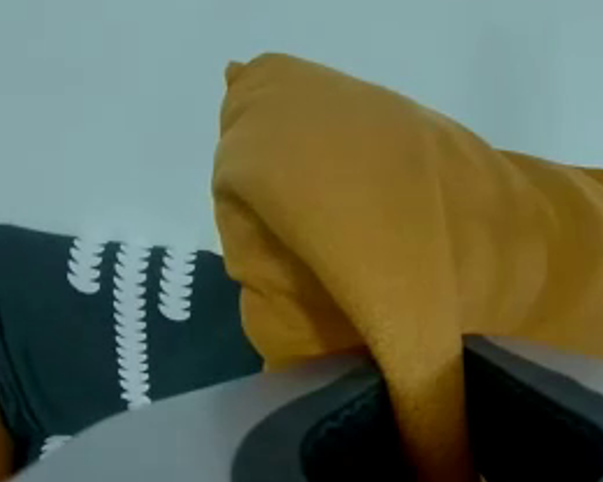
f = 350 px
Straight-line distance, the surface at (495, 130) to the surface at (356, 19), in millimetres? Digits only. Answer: 366
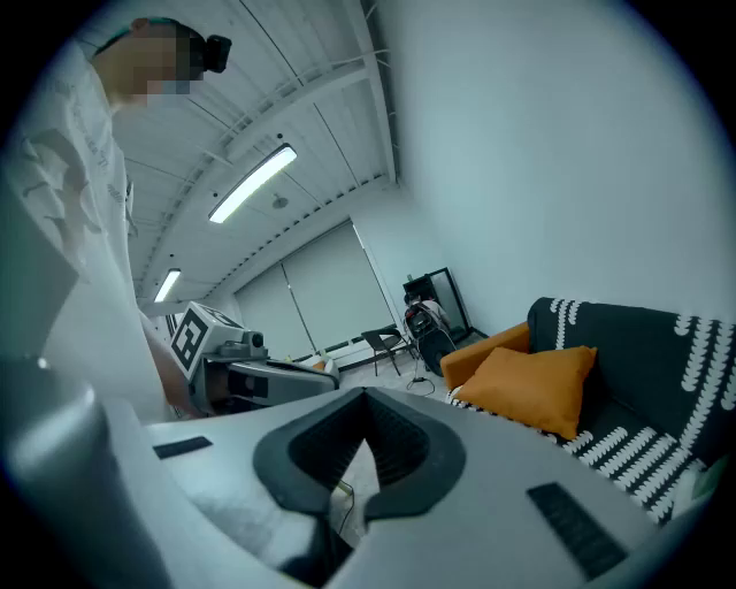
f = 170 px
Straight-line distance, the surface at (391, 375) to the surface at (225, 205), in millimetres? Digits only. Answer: 2737
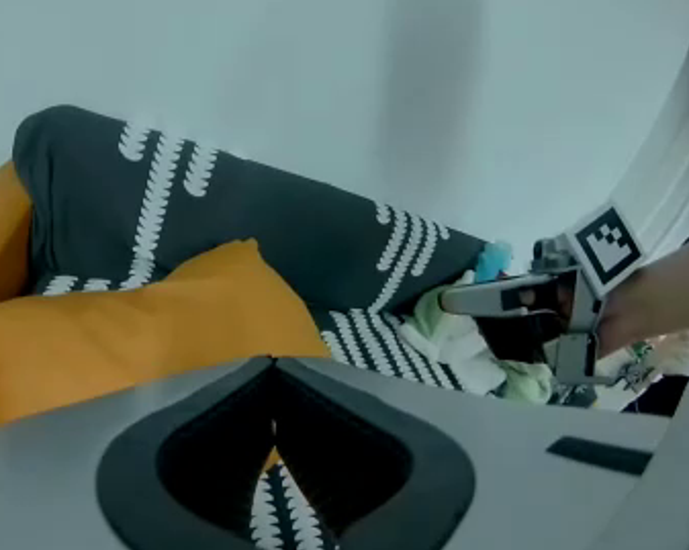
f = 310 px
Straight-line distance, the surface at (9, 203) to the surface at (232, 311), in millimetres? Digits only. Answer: 396
